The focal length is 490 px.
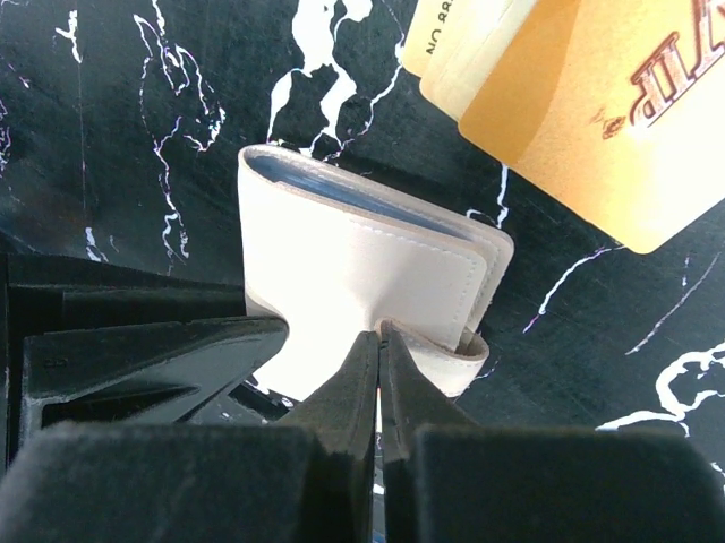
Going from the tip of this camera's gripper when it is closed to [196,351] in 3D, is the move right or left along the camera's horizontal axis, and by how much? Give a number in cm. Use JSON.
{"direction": "left", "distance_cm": 5.6}

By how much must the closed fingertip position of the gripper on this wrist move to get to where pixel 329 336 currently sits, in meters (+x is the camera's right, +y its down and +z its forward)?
(-0.017, 0.002, 0.022)

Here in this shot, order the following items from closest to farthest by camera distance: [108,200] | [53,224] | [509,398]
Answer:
[509,398] < [108,200] < [53,224]

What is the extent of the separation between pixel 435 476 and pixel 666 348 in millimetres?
129

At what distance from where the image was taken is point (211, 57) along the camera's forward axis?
13.2cm

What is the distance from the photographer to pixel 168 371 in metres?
0.149

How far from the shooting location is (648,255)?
117 mm

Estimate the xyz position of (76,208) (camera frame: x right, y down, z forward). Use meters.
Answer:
(-0.117, -0.026, 0.206)

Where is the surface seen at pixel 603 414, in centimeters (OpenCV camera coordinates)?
(8.0, 4.8, 15.9)

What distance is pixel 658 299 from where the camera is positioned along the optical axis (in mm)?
123

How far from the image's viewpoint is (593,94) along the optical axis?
0.094 m

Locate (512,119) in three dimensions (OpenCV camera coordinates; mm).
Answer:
(32, -33, 104)

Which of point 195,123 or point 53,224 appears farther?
point 53,224

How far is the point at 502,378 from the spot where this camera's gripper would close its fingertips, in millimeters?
49

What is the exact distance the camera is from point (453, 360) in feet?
0.493

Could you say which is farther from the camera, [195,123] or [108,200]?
[108,200]

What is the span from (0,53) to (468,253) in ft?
0.537

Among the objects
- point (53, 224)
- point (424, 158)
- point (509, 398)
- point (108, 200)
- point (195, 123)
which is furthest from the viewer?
point (53, 224)

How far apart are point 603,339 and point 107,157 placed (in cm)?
17.5

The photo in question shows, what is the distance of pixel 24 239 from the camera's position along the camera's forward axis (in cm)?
24.2

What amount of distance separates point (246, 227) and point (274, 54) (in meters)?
0.052

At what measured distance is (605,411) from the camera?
15.7cm

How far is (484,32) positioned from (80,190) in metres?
0.167

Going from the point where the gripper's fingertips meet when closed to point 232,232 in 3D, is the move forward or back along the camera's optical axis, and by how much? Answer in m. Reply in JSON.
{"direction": "forward", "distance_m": 0.026}

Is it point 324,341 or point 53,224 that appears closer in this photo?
point 324,341

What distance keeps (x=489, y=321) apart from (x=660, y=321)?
0.048m

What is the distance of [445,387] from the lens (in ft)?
0.521
